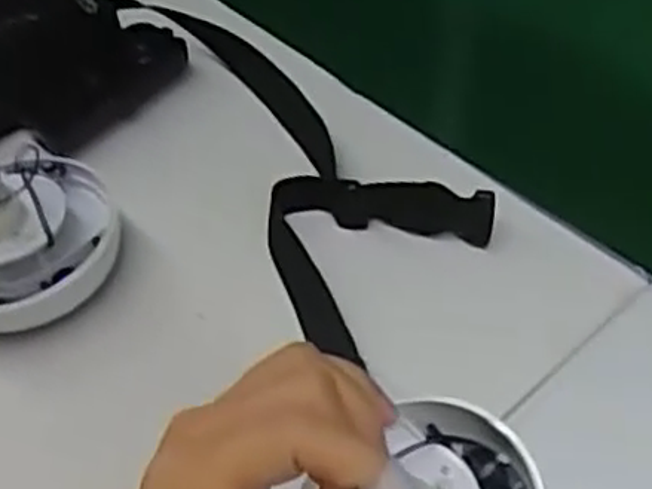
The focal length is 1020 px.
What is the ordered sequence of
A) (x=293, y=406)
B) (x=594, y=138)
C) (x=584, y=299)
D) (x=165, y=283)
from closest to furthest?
(x=293, y=406) < (x=584, y=299) < (x=165, y=283) < (x=594, y=138)

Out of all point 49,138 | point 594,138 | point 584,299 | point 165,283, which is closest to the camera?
point 584,299

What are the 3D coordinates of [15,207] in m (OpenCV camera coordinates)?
(-0.162, -0.019, 0.544)

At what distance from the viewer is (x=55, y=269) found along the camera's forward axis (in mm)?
542

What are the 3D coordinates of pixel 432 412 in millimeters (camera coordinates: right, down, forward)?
(45, 71, 430)

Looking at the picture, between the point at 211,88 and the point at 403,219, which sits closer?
the point at 403,219

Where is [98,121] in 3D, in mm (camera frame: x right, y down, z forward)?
(-139, -76, 636)

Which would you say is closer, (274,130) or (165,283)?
(165,283)

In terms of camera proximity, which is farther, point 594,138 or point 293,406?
point 594,138

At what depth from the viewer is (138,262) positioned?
1.879 feet

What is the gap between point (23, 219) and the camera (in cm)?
54.0

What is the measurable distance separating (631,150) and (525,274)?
0.499 metres

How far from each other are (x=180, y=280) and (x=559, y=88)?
51.9cm

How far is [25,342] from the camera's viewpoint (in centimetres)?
54.9

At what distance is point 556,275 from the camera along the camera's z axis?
0.531m

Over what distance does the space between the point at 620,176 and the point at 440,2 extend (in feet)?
0.826

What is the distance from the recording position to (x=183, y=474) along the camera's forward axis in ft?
0.942

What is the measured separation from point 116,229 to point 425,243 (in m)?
0.171

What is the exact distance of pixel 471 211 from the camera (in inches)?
21.31

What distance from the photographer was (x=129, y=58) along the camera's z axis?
0.689m

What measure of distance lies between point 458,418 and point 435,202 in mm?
154

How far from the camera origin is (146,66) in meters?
0.688

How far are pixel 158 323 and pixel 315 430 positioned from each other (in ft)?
0.963
